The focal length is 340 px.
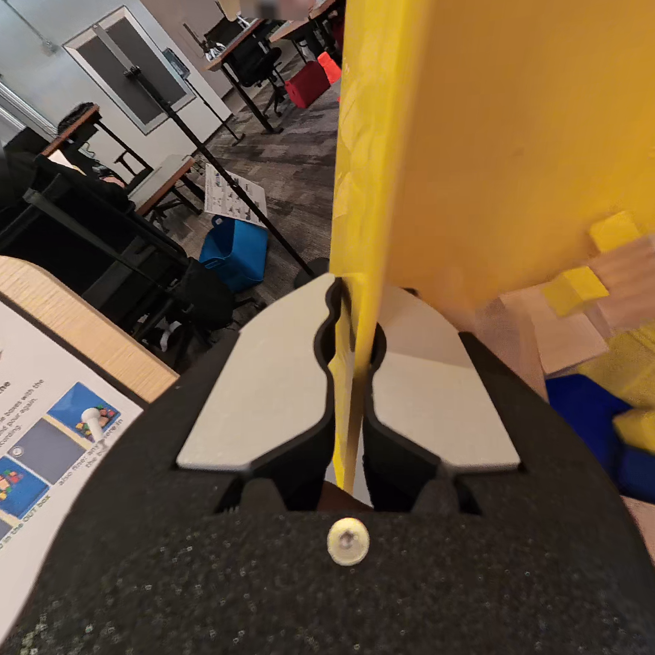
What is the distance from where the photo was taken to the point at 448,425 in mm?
70

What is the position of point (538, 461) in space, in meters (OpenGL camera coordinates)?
(0.039, -0.024, -0.062)

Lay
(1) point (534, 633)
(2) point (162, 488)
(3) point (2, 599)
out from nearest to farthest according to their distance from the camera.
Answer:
(1) point (534, 633), (2) point (162, 488), (3) point (2, 599)

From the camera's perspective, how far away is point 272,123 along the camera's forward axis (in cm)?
416.4

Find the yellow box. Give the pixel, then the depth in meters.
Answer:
(565, 92), 0.140 meters

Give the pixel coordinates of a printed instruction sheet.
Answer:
(1, 447)

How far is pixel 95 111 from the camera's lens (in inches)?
115.25

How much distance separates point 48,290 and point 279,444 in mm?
268

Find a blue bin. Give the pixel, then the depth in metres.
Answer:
(234, 254), 1.929 metres

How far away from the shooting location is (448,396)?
0.248 ft

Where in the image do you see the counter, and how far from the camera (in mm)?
[77, 318], 261 mm

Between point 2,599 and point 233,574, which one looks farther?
point 2,599

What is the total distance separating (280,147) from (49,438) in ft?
12.240

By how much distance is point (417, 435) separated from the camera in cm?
6.9

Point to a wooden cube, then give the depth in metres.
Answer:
[650,282], 0.174 metres

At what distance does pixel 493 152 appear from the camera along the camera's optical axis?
0.154m

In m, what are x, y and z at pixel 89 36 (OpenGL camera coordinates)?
(-0.759, 0.945, -1.103)

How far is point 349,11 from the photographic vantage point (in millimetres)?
87

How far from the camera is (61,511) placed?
0.874 ft

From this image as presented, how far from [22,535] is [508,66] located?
39.9 centimetres

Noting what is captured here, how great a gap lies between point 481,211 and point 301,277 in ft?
5.473

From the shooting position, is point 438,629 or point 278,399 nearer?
point 438,629
